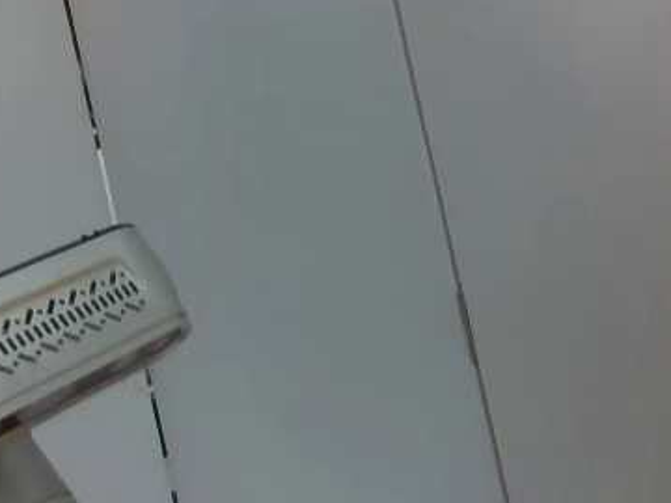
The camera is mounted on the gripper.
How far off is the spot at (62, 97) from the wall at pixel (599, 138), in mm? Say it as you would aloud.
Five hundred fifty-five millimetres.
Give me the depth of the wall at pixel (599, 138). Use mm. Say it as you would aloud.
Six hundred twenty-nine millimetres.
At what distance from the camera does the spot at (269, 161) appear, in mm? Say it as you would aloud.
Eight hundred fifty-one millimetres.
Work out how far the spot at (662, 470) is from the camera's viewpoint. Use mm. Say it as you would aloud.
Six hundred thirty-four millimetres.
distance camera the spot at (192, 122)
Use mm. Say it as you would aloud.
Nine hundred sixteen millimetres.
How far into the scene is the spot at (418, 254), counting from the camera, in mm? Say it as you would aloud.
Seven hundred forty-eight millimetres.
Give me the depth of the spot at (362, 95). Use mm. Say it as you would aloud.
Seven hundred sixty-three millimetres.
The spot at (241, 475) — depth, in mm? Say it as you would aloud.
Nine hundred forty-six millimetres.
